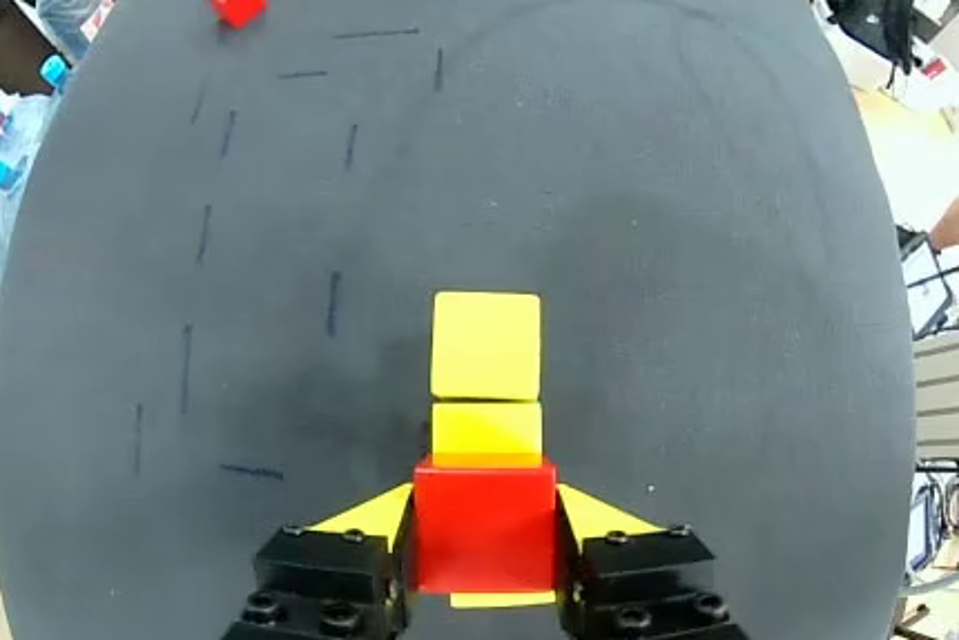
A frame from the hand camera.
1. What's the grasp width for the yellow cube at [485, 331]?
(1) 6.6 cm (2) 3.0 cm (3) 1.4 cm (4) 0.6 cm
(2) 3.0 cm
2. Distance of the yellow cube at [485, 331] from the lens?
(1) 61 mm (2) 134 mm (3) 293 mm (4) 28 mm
(2) 134 mm
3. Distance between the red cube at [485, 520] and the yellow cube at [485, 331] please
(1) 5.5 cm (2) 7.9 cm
(1) 5.5 cm
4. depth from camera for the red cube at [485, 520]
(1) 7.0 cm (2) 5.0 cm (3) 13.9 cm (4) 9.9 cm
(4) 9.9 cm
